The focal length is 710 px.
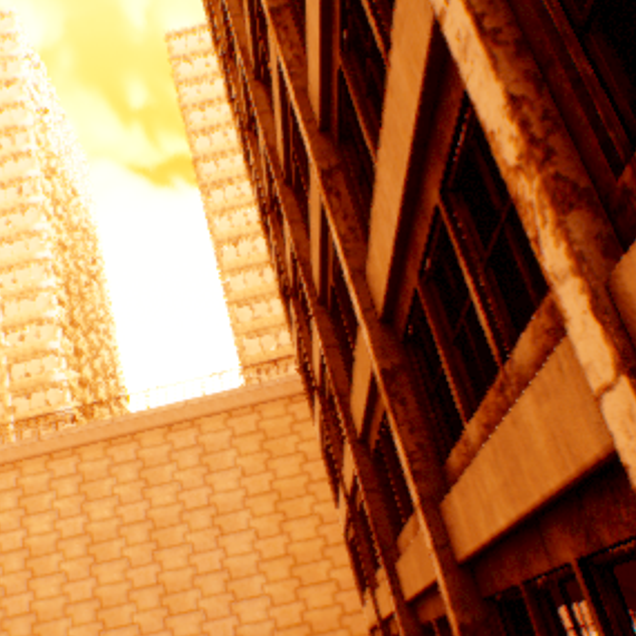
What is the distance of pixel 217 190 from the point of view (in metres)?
64.6

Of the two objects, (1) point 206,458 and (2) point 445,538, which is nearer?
(2) point 445,538

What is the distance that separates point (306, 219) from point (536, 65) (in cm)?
1142

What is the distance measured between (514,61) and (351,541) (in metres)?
19.2

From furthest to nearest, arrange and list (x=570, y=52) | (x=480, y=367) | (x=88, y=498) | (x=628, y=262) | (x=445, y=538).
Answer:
(x=88, y=498), (x=445, y=538), (x=480, y=367), (x=570, y=52), (x=628, y=262)

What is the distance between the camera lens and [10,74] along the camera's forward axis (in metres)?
71.1

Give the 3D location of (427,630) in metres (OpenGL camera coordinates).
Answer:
(1.80, -5.29, -11.77)

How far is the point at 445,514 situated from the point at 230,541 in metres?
36.3

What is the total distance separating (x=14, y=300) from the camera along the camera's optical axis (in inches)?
2351

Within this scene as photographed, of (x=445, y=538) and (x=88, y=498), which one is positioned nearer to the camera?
(x=445, y=538)

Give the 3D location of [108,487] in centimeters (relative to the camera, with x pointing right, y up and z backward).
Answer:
(-1339, -1082, -4294)

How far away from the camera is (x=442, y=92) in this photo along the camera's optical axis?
5.58 m

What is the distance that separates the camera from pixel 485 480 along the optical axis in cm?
602

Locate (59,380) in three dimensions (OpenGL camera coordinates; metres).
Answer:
(-21.38, -5.20, -56.12)

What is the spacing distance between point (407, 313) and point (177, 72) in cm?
6818

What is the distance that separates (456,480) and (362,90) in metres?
4.34

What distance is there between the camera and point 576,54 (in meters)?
3.84

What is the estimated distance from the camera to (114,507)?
42.4m

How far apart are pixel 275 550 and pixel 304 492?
396cm

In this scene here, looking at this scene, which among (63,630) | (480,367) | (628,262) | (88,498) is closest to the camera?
(628,262)

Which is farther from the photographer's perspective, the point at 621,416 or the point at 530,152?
the point at 530,152

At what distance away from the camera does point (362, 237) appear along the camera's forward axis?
31.5 ft

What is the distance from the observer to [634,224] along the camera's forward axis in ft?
11.4
